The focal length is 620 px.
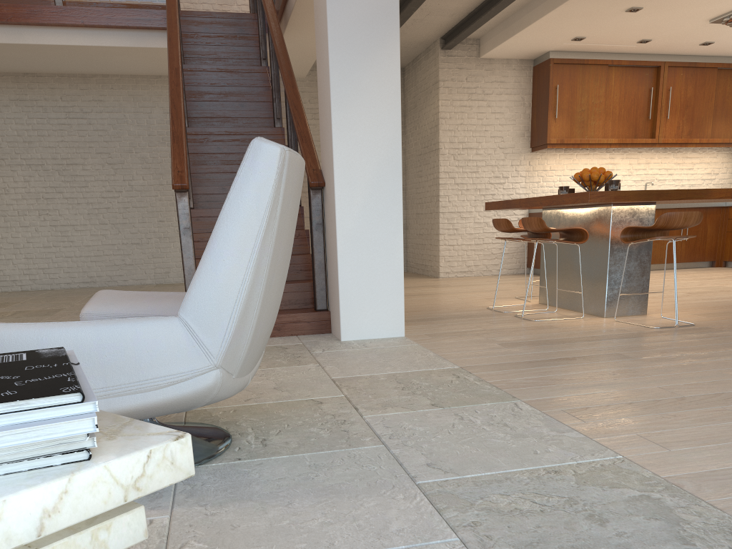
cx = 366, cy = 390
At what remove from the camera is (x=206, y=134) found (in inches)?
229

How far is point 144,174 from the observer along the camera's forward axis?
8.93 metres

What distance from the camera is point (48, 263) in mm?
8930

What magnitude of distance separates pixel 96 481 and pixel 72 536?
9 cm

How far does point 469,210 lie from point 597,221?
4.02 m

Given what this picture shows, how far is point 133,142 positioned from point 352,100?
6163 mm

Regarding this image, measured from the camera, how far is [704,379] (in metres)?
2.90

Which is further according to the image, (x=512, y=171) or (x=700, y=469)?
(x=512, y=171)

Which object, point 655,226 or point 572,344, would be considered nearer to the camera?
point 572,344

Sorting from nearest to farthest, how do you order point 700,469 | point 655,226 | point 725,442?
point 700,469 < point 725,442 < point 655,226

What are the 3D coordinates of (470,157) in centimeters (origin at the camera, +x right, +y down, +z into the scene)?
(140, -314, 841)

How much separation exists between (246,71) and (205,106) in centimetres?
81

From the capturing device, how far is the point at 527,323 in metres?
4.66

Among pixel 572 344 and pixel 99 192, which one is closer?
pixel 572 344

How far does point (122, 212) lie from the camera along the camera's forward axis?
29.5 feet

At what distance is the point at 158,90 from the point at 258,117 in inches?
139

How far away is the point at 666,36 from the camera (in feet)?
24.4

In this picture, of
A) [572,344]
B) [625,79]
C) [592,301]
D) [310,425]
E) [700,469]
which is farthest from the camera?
[625,79]

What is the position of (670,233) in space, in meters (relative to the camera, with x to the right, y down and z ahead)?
(4.25, -2.20, 8.72)

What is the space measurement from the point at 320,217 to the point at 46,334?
9.71 feet

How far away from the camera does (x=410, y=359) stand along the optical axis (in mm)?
3536

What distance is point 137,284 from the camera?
365 inches

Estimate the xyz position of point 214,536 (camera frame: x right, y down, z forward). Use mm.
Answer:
(-382, 366, 1566)
